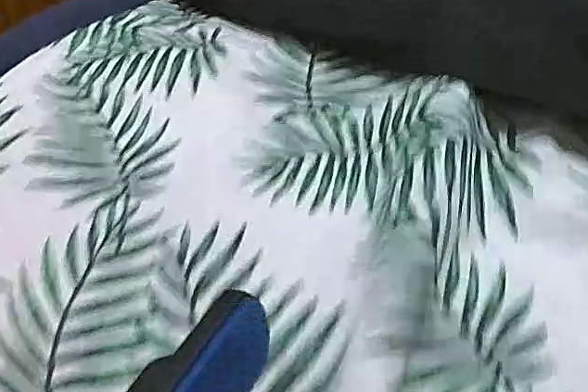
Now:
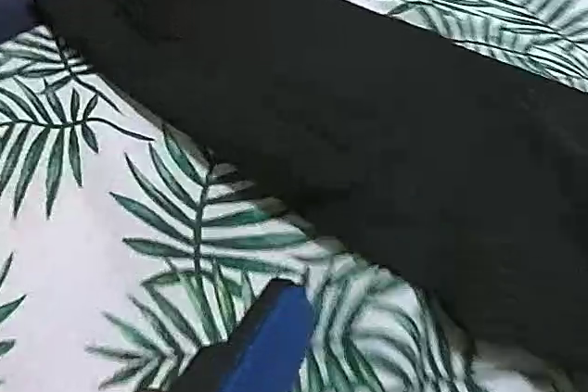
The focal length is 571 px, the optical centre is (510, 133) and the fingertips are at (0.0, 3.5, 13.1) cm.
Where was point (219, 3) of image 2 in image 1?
out of view
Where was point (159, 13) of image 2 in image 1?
out of view
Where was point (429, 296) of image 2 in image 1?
[478, 93]
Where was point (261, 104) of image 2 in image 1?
[345, 9]
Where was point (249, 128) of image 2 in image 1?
[340, 24]
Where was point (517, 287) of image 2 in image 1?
[538, 82]
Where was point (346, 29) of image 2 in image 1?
out of view
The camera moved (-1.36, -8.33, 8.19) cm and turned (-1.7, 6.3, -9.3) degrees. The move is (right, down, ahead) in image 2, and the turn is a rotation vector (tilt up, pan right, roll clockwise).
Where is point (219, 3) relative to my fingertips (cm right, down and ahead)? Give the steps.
Same point in image 1: out of view, so can't triangulate
Estimated depth ≈ 23.7 cm
Right of the camera ≈ -13.6 cm
Down from the camera ≈ -6.1 cm
From the fingertips = (right, down, depth) − fingertips = (-13.6, -6.1, 23.7) − (0.0, 3.5, 13.1) = (-13.6, -9.6, 10.6) cm
Would closing now pinch that exact spot? no
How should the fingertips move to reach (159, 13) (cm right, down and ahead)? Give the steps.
Same point in image 1: out of view, so can't triangulate
Estimated depth ≈ 22.1 cm
Right of the camera ≈ -16.0 cm
Down from the camera ≈ -5.5 cm
From the fingertips = (right, down, depth) − fingertips = (-16.0, -5.5, 22.1) − (0.0, 3.5, 13.1) = (-16.0, -9.0, 9.0) cm
Would closing now pinch that exact spot? no
